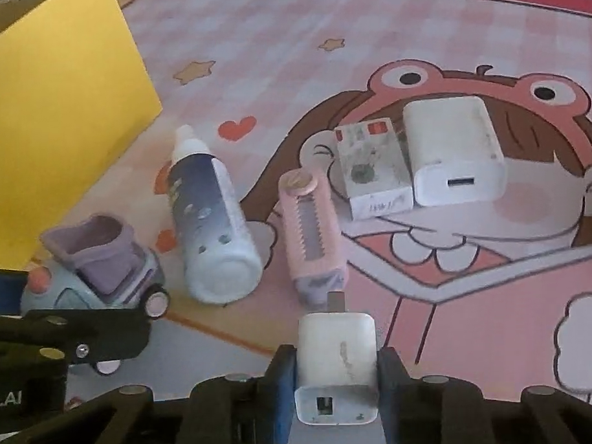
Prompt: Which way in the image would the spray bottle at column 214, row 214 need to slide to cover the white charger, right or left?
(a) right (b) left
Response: a

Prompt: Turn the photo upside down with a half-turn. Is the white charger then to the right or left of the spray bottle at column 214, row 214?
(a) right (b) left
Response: b

